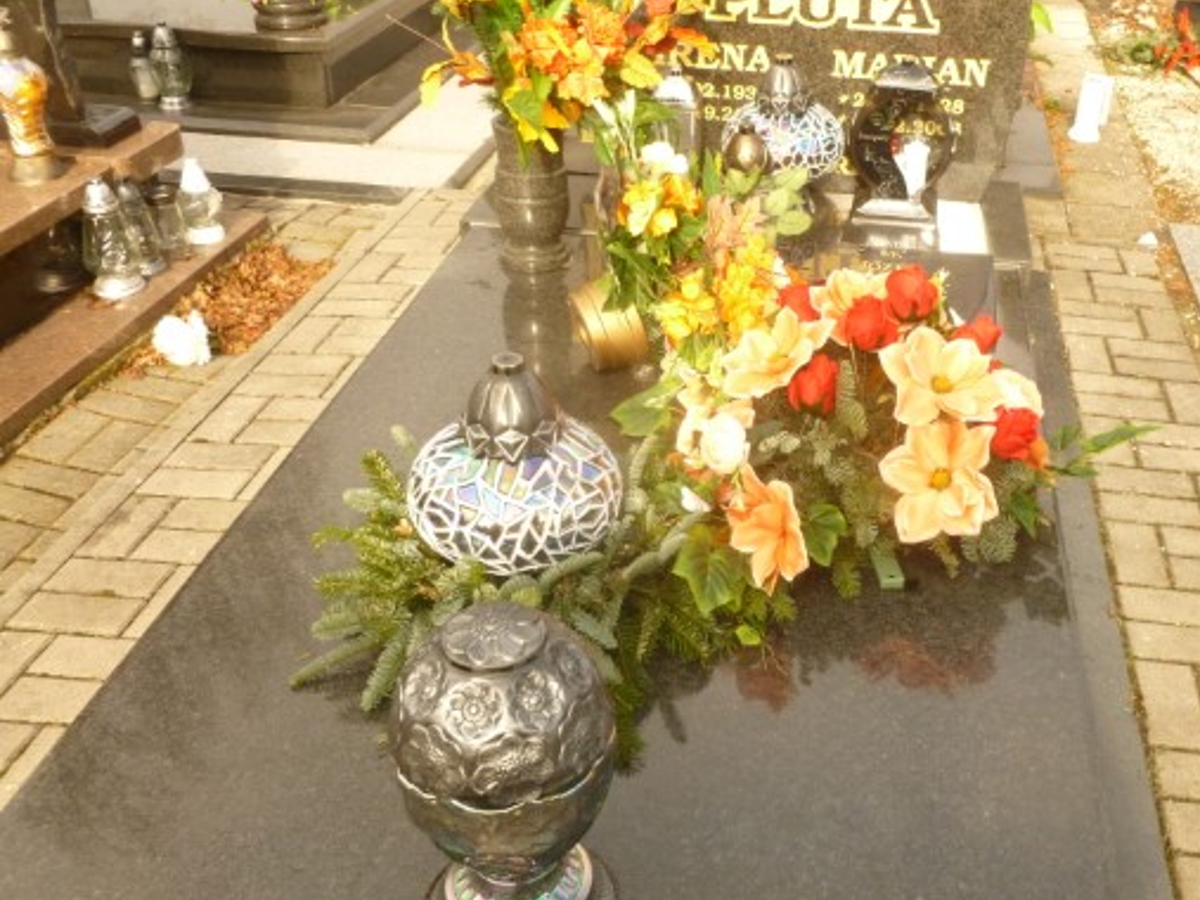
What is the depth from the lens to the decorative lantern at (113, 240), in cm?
295.4
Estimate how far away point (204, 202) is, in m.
3.196
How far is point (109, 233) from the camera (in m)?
2.894
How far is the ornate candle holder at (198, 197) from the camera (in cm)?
324.9
